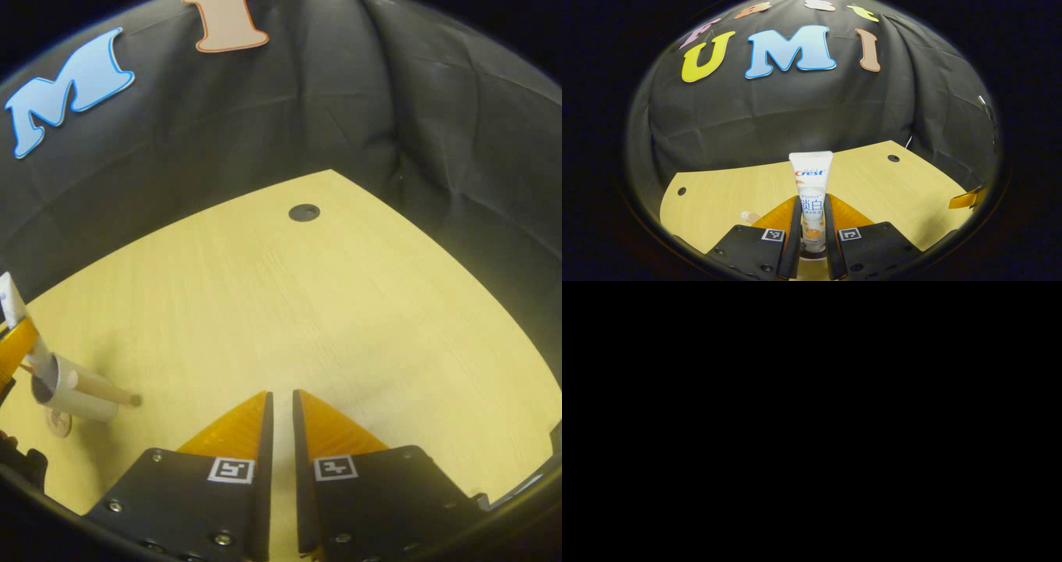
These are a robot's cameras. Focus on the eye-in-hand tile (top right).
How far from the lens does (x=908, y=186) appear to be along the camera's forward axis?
0.303 m

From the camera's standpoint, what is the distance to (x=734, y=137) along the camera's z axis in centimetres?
51.1

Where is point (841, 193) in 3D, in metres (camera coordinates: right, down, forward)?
(0.087, 0.172, 0.323)

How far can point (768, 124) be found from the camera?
21.22 inches

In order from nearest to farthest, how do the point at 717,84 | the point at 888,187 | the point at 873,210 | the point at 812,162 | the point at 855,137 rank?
the point at 812,162 < the point at 873,210 < the point at 888,187 < the point at 717,84 < the point at 855,137

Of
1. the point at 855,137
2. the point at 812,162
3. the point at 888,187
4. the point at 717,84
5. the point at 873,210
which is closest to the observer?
the point at 812,162

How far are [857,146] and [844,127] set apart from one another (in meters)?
0.159

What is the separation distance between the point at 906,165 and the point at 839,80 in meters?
0.562

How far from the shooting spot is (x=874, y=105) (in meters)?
0.644

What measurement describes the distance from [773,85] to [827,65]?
28.7 cm

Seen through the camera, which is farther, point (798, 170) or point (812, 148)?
point (812, 148)

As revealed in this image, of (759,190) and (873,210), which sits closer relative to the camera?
(873,210)

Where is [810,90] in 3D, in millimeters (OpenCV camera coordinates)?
(-7, -272, 545)

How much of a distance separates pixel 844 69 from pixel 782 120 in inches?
17.66

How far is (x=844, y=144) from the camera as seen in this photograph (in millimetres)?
663

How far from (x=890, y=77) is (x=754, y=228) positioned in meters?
0.972

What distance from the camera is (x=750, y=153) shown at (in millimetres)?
550

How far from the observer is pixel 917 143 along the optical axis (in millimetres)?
683

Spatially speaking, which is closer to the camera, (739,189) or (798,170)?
(798,170)

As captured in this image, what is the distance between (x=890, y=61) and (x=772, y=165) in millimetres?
1037

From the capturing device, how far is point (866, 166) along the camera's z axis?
42.7cm

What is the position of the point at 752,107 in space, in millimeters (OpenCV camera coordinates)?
(-271, -178, 501)

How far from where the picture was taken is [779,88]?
1.669 ft
